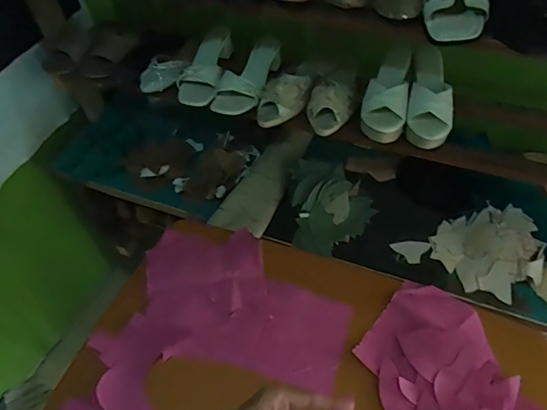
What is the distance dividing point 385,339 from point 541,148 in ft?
2.214

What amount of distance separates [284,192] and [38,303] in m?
0.822

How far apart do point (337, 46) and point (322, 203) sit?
1.201ft

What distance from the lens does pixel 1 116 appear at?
3.523 feet

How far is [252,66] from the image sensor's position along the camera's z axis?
3.132 feet

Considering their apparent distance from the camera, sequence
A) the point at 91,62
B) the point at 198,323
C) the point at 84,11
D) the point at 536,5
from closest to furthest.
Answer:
the point at 536,5
the point at 198,323
the point at 91,62
the point at 84,11

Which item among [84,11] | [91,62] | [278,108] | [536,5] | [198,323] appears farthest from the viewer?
[84,11]

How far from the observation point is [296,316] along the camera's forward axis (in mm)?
781

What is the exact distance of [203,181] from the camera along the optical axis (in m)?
1.096

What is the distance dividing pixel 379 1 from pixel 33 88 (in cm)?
88.0

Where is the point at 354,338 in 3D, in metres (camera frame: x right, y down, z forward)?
(0.137, 0.226, 0.766)

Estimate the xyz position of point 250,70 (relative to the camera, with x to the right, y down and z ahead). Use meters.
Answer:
(-0.048, -0.285, 0.955)

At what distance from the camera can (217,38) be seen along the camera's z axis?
0.998m

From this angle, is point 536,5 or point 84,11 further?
point 84,11

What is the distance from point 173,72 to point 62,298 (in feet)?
2.688

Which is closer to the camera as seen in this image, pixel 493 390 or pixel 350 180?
pixel 493 390

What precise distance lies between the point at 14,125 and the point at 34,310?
0.549 metres

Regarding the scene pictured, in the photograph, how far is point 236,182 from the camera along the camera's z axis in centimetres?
106.8

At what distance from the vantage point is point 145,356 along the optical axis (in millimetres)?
750

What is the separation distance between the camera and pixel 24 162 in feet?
3.895

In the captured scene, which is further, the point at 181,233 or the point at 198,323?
the point at 181,233

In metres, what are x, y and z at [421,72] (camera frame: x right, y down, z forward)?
(0.287, -0.257, 0.877)

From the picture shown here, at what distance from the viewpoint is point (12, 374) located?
139.0cm
